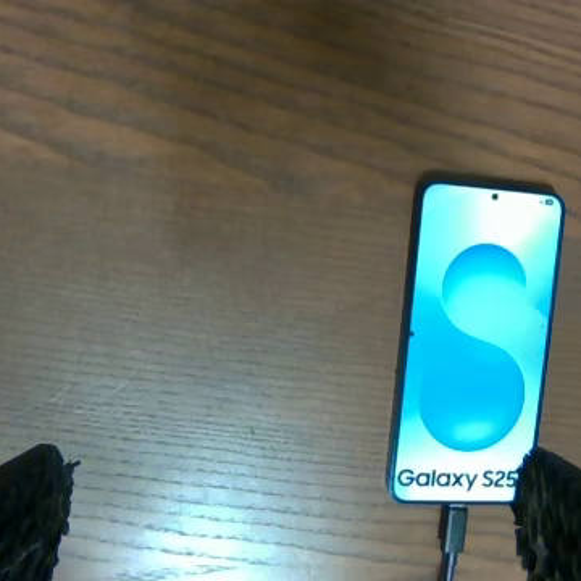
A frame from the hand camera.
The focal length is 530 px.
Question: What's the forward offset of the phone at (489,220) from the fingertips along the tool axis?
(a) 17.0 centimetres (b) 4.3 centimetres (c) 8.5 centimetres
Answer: a

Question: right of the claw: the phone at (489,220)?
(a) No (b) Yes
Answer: b

